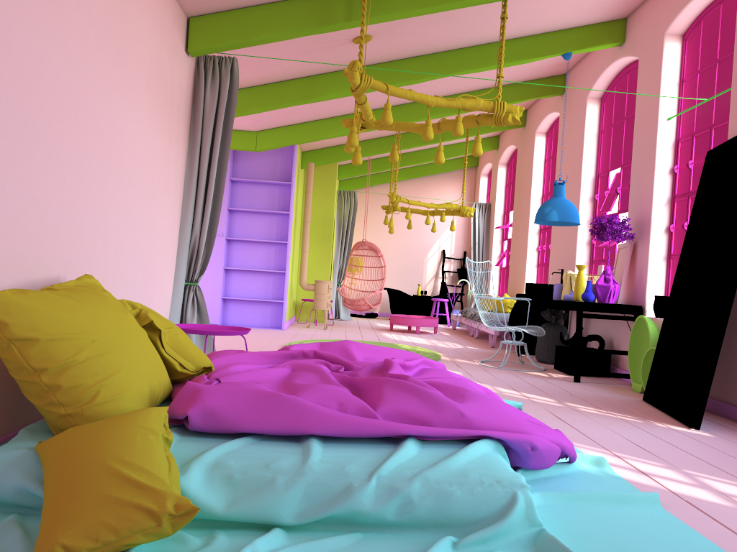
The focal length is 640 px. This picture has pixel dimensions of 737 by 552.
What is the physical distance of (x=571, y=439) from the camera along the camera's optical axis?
390 cm

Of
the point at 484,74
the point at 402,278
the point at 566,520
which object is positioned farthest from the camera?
the point at 402,278

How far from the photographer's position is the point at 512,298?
785 centimetres

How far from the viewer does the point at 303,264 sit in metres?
10.8

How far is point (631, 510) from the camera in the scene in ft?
8.74

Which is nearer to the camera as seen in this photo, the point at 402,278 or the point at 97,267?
the point at 97,267

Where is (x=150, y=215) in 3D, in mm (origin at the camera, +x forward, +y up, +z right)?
(4613, 488, -1573)

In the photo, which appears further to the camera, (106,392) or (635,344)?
(635,344)

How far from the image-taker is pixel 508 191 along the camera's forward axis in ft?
43.5

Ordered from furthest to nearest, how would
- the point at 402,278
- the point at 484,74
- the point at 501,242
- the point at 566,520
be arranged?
the point at 402,278 → the point at 501,242 → the point at 484,74 → the point at 566,520

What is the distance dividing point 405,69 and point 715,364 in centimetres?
461

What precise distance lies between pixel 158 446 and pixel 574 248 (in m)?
7.39

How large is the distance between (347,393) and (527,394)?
10.3ft

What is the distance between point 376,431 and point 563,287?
217 inches

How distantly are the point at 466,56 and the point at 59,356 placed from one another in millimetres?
6189

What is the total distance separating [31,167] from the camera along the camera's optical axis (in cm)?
285

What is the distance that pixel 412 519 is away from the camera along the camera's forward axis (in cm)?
224

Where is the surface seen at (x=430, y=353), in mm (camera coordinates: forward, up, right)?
(7718, -846, 753)

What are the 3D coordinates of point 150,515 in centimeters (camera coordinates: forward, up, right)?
(184, -67, -63)

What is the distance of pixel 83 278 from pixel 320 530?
64.0 inches

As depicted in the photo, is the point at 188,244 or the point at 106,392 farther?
the point at 188,244

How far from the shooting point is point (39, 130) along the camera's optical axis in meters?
2.90

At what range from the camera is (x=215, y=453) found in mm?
2334
